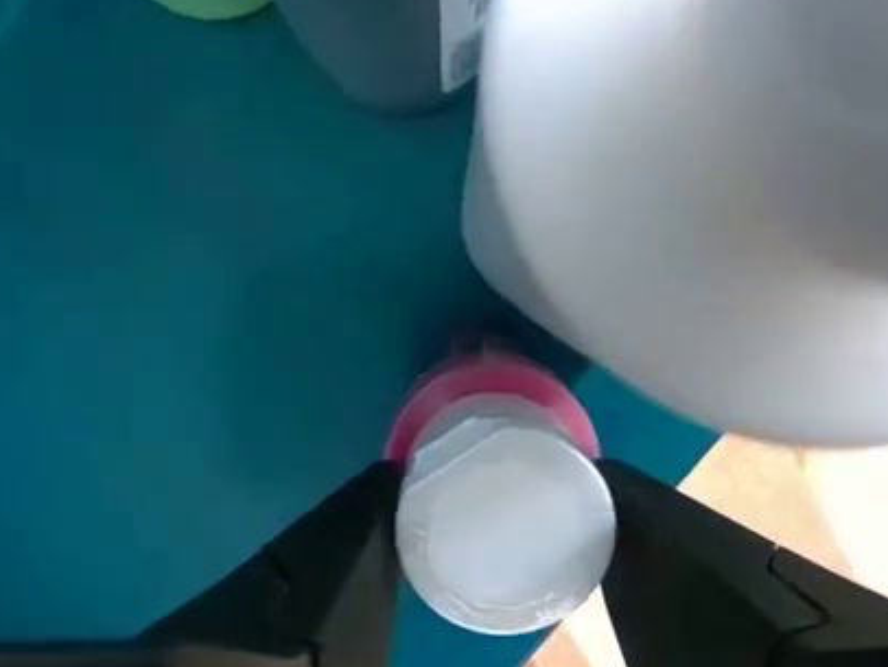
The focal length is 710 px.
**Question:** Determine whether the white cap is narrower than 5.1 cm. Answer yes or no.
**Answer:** yes

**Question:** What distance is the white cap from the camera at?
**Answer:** 8.7 cm

